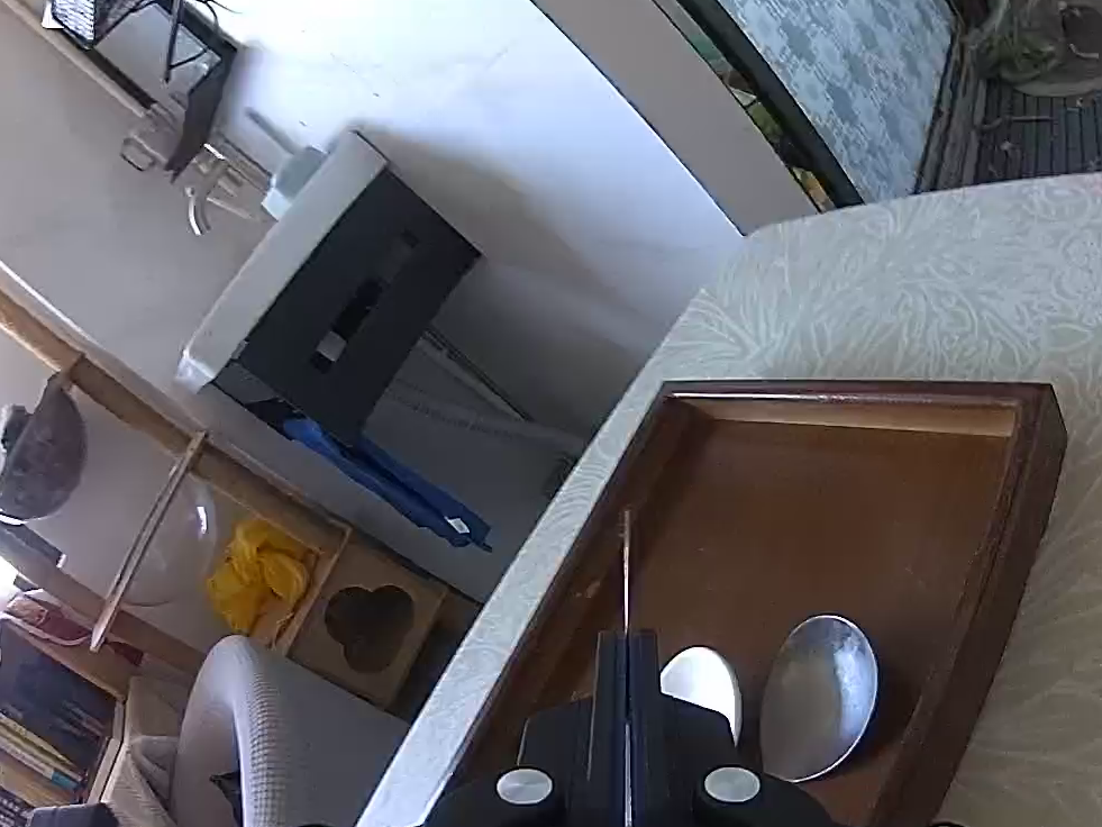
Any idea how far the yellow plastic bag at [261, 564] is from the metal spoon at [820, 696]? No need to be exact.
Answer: approx. 47 inches
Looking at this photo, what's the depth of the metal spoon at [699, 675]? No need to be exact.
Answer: approx. 8 inches
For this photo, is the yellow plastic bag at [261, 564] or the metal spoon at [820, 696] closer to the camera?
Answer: the metal spoon
